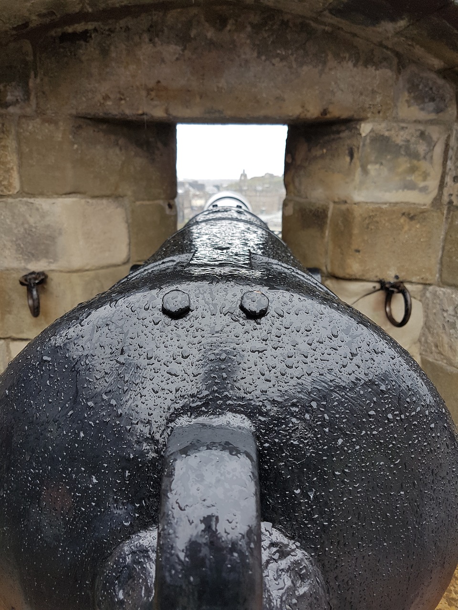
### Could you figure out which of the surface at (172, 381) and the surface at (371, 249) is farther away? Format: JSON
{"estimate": "surface at (371, 249)"}

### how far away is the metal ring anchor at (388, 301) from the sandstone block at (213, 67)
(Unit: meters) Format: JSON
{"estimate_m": 1.2}

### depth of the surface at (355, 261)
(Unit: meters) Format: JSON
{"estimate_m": 2.5}

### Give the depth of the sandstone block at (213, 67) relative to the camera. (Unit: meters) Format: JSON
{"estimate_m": 2.3}

